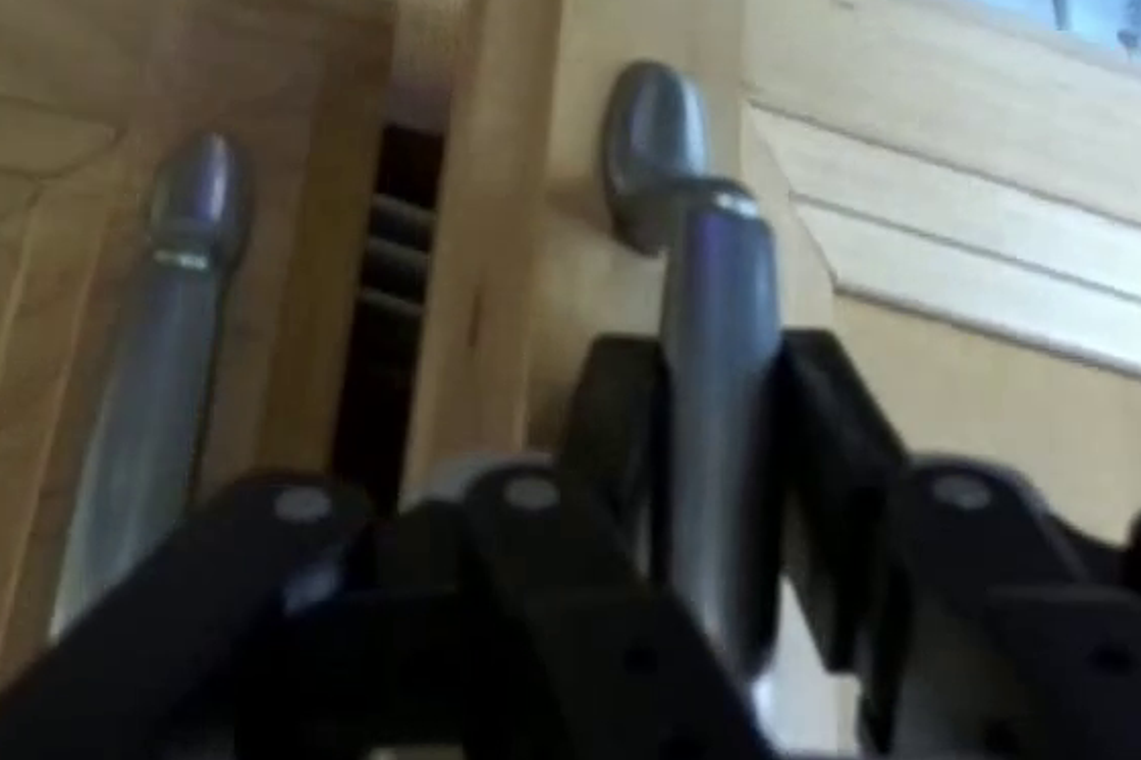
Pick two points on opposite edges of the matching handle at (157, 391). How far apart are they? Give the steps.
Real span ~ 1.3 cm
Edge pixels: (106, 380), (208, 403)
Apparent span = sqrt((208 - 106)**2 + (403 - 380)**2) = 105 px
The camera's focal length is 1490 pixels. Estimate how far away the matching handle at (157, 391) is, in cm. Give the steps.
Depth = focal length * real span / apparent span = 1490 * 1.3 / 105 = 18.4 cm
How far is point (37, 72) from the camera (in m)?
0.227
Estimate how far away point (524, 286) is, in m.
0.173
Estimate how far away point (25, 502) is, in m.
0.197
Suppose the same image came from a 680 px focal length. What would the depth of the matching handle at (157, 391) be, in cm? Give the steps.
Depth = focal length * real span / apparent span = 680 * 1.3 / 105 = 8.4 cm
